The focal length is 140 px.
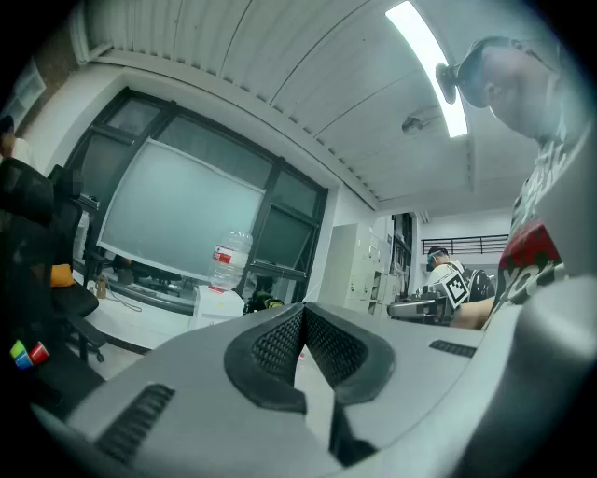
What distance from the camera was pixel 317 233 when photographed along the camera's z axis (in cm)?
213.3

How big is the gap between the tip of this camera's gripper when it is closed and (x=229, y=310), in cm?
96.8

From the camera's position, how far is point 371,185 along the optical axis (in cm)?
235.1

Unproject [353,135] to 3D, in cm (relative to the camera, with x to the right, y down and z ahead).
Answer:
(67.2, -129.8, 152.3)

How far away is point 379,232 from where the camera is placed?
283.5 centimetres

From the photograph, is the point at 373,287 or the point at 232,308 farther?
the point at 373,287

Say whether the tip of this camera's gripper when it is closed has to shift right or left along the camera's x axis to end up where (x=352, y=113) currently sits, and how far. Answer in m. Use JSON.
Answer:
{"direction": "right", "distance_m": 0.570}

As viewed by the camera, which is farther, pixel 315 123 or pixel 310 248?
pixel 310 248

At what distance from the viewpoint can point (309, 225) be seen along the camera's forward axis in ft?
6.925

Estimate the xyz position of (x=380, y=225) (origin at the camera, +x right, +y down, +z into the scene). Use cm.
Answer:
(176.0, -25.3, 288.0)

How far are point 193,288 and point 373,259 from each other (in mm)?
2245

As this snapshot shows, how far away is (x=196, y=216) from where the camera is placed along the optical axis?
4.265ft

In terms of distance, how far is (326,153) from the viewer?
6.153 feet

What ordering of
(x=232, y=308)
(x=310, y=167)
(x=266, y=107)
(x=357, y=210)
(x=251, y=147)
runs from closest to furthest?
(x=232, y=308) < (x=266, y=107) < (x=251, y=147) < (x=310, y=167) < (x=357, y=210)

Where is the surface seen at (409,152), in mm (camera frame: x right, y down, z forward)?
(1435, -1118, 1430)

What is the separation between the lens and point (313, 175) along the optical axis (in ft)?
6.819

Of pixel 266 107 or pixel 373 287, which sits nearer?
pixel 266 107

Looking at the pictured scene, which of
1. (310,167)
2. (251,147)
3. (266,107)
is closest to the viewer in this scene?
(266,107)

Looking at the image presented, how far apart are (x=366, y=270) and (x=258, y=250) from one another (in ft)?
4.564

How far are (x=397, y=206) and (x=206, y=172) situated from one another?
312.5 centimetres

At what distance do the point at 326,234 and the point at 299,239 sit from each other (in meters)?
0.398

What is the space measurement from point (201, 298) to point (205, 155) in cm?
159.8

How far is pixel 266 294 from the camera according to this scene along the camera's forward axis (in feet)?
5.948

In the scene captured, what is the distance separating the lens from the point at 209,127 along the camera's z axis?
52.63 inches

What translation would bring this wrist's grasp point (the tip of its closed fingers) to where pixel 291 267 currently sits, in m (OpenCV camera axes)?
(-0.147, 0.412, 1.997)

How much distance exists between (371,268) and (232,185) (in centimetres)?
204.7

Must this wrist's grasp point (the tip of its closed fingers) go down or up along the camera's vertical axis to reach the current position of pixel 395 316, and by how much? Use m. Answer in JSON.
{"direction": "down", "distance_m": 0.116}
